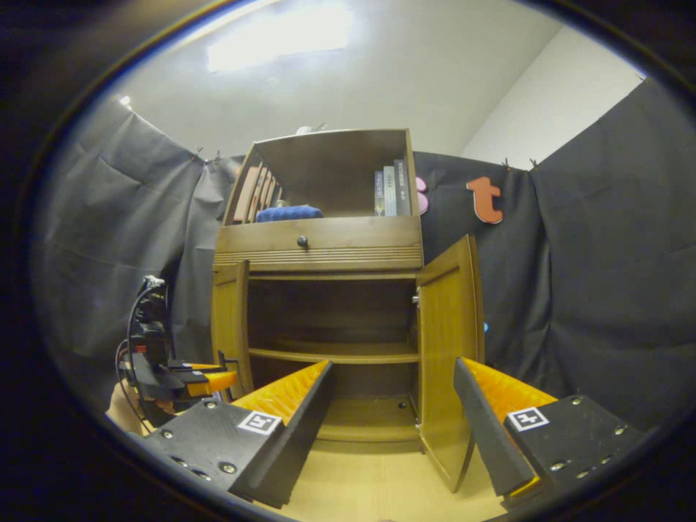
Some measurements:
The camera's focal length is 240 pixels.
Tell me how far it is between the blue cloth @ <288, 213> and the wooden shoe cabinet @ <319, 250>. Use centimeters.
About 16 centimeters.

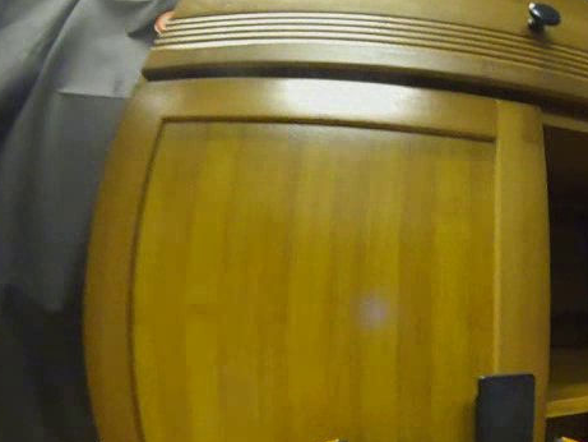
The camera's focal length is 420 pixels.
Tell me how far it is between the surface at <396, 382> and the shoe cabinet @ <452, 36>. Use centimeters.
About 25 centimeters.

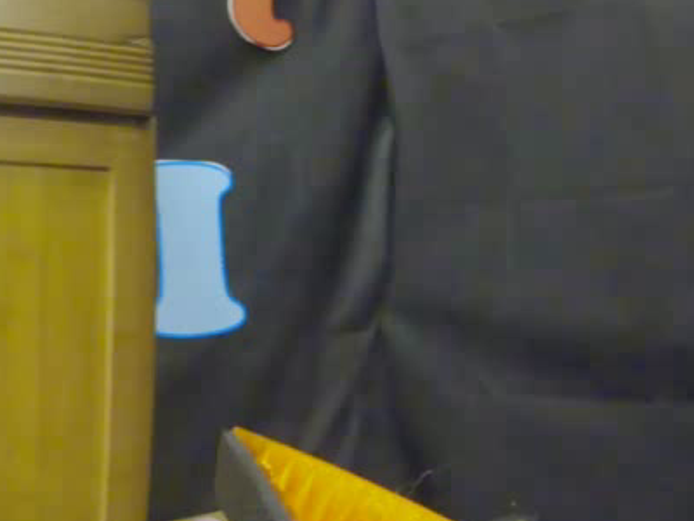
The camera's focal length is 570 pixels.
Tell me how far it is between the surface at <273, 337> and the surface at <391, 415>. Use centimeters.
About 31 centimeters.

